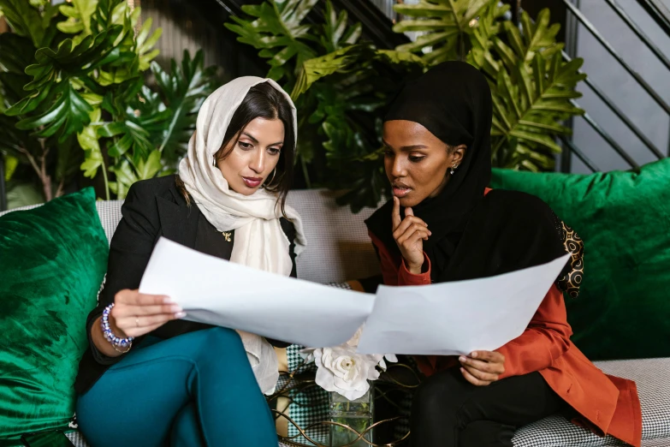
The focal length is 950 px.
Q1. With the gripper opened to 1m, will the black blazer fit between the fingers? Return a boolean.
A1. True

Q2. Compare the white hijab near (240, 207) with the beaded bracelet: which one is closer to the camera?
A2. That's the beaded bracelet.

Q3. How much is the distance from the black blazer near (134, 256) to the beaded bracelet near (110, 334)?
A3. Looks like 0.2m.

